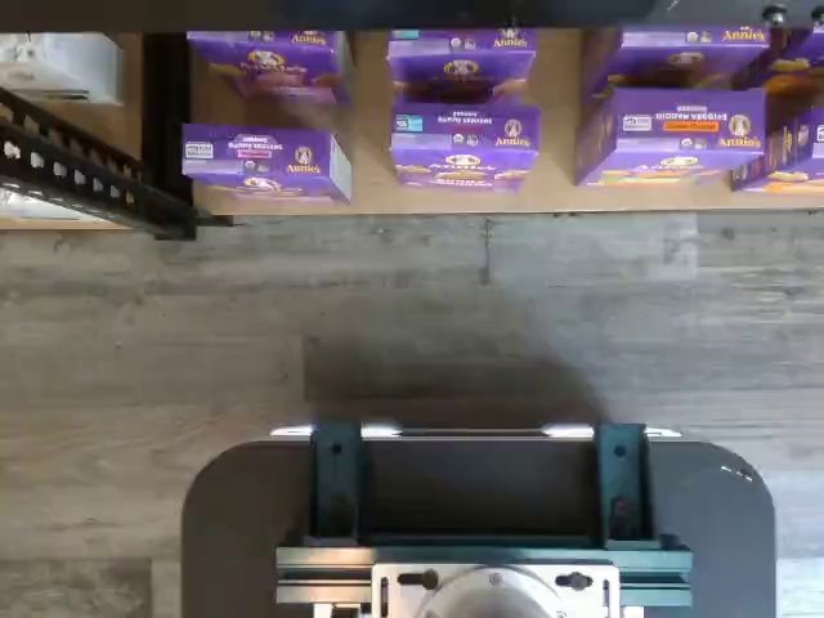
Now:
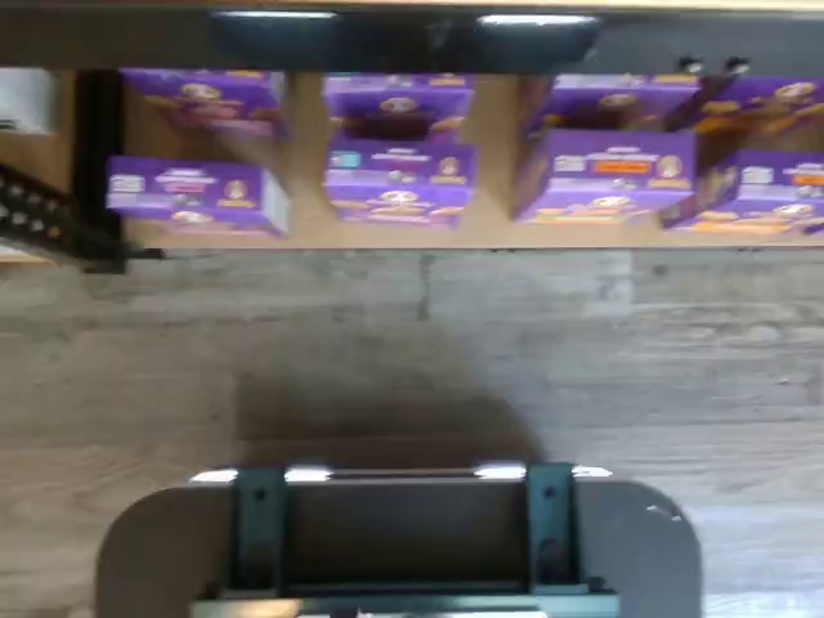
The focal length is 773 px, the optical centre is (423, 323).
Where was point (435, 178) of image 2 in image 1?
[499, 140]
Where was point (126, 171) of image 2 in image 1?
[196, 139]
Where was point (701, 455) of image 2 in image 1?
[767, 419]
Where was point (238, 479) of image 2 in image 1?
[316, 434]
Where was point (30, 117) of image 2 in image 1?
[102, 88]
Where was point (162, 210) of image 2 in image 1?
[233, 176]
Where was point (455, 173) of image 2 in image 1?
[518, 135]
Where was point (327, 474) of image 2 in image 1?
[399, 431]
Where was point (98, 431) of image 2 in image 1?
[173, 393]
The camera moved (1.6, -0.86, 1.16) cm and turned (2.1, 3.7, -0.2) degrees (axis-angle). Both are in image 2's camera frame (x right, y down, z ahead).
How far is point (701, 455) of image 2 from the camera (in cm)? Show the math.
In image 1: (767, 419)
Lens distortion: small
Without the rotation = (767, 419) rotated by (-2.1, -3.7, 0.2) degrees = (710, 446)
Shift in x = 710 - 701 = 9 px, too small to triangulate
Depth by eye ≈ 99.8 cm
